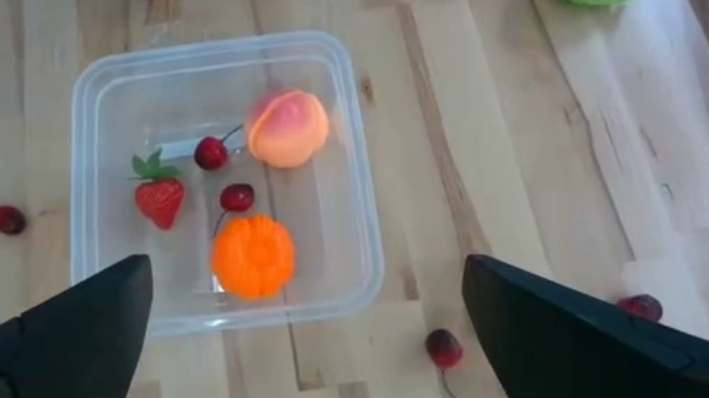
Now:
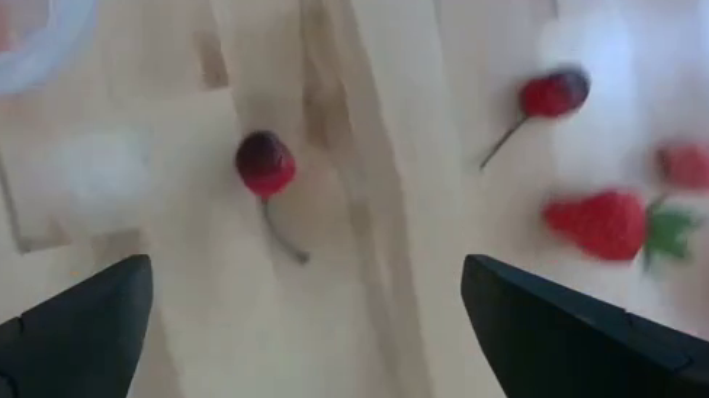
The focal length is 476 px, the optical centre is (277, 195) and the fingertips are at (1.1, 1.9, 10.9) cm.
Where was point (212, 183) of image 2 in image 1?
[408, 357]
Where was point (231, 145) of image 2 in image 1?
[421, 335]
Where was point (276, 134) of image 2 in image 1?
[450, 331]
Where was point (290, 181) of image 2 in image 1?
[459, 360]
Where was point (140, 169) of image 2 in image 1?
[367, 347]
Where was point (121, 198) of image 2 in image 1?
[355, 363]
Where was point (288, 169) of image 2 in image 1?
[458, 352]
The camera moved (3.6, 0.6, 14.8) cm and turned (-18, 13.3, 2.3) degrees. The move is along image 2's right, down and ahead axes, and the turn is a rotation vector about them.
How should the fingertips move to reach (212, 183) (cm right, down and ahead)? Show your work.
In image 1: (408, 357)
Lens distortion: small
With the camera's turn undone = (408, 357) rotated by (18, -13.3, -2.3) degrees = (293, 196)
Disparity in x = 293 - 212 = 81 px
Pixels from centre = 293 - 277 = 16 px
Depth = (focal length × move right - pixels from centre × move ahead) / disparity = (476 × 3.6 - 16 × 14.8) / 81 = (1713.6 - 236.8) / 81 = 1476.8 / 81 = 18.2 cm
Right of the camera = (x - centre x) × depth / focal length = (212 - 277) × 18.2 / 476 = -2.5 cm
Down from the camera = (y - centre y) × depth / focal length = (183 - 195) × 18.2 / 476 = -0.5 cm
From the fingertips = (right, down, depth) - fingertips = (-2.5, -0.5, 18.2) - (1.1, 1.9, 10.9) = (-3.6, -2.4, 7.3) cm
Between the fingers? no
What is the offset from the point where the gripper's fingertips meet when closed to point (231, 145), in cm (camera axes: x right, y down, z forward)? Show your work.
In image 1: (421, 335)
Lens distortion: small
With the camera's turn undone = (421, 335) rotated by (18, -13.3, -2.3) degrees = (305, 175)
Disparity in x = 305 - 231 = 74 px
Pixels from centre = 305 - 277 = 28 px
Depth = (focal length × move right - pixels from centre × move ahead) / disparity = (476 × 3.6 - 28 × 14.8) / 74 = (1713.6 - 414.4) / 74 = 1299.2 / 74 = 17.6 cm
Right of the camera = (x - centre x) × depth / focal length = (231 - 277) × 17.6 / 476 = -1.7 cm
Down from the camera = (y - centre y) × depth / focal length = (145 - 195) × 17.6 / 476 = -1.8 cm
From the fingertips = (right, down, depth) - fingertips = (-1.7, -1.8, 17.6) - (1.1, 1.9, 10.9) = (-2.8, -3.7, 6.7) cm
Between the fingers? no
